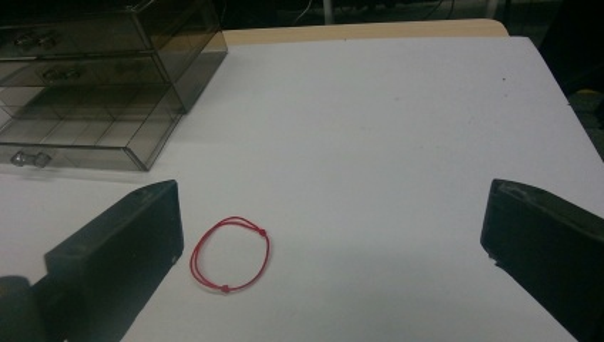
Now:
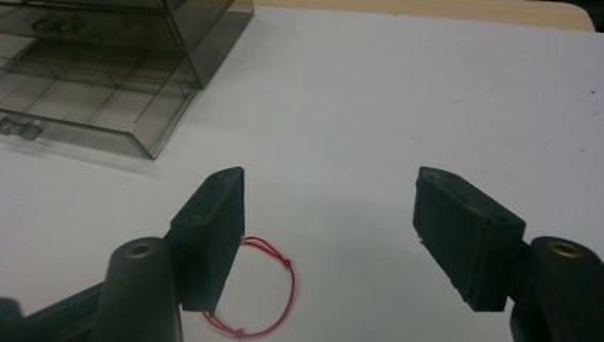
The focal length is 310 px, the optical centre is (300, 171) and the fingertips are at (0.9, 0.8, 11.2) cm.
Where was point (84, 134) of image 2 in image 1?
[87, 159]
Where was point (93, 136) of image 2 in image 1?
[94, 160]
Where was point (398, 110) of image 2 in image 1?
[350, 110]
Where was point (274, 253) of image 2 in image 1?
[251, 226]
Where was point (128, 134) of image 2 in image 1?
[126, 148]
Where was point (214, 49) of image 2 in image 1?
[194, 81]
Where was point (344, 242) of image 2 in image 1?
[308, 212]
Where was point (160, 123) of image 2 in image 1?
[152, 143]
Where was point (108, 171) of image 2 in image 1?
[109, 185]
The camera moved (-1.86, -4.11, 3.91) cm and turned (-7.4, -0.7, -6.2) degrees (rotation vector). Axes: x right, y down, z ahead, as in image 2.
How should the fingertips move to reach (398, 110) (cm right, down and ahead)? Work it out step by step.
In image 1: (350, 110)
Lens distortion: small
With the camera's turn undone = (350, 110) rotated by (7.4, 0.7, 6.2) degrees = (364, 73)
Disparity in y = 73 - 110 = -37 px
Pixels from centre = 73 - 171 = -98 px
Depth = (focal length * move down - pixels from centre * move ahead) / disparity = (310 * (-4.11) - (-98) * 3.91) / (-37) = (-1274.1 - (-383.18)) / (-37) = -890.92 / (-37) = 24.1 cm
Right of the camera = (x - centre x) * depth / focal length = (398 - 300) * 24.1 / 310 = 7.6 cm
Down from the camera = (y - centre y) * depth / focal length = (110 - 171) * 24.1 / 310 = -4.7 cm
From the fingertips = (right, down, depth) - fingertips = (7.6, -4.7, 24.1) - (0.9, 0.8, 11.2) = (6.7, -5.5, 12.9) cm
Between the fingers? no
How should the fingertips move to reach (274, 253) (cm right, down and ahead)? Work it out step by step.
In image 1: (251, 226)
Lens distortion: small
With the camera's turn undone = (251, 226) rotated by (7.4, 0.7, 6.2) degrees = (252, 180)
Disparity in y = 180 - 253 = -73 px
Pixels from centre = 180 - 171 = 9 px
Depth = (focal length * move down - pixels from centre * move ahead) / disparity = (310 * (-4.11) - 9 * 3.91) / (-73) = (-1274.1 - 35.19) / (-73) = -1309.29 / (-73) = 17.9 cm
Right of the camera = (x - centre x) * depth / focal length = (274 - 300) * 17.9 / 310 = -1.5 cm
Down from the camera = (y - centre y) * depth / focal length = (253 - 171) * 17.9 / 310 = 4.7 cm
From the fingertips = (right, down, depth) - fingertips = (-1.5, 4.7, 17.9) - (0.9, 0.8, 11.2) = (-2.4, 3.9, 6.7) cm
Between the fingers? no
